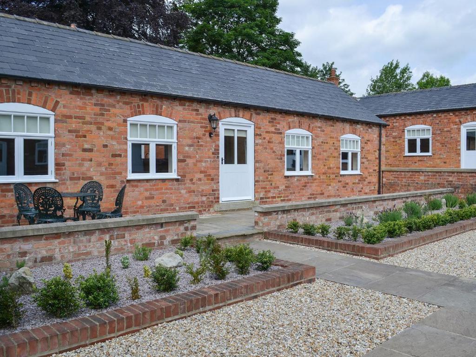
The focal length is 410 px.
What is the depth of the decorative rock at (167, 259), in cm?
571.5
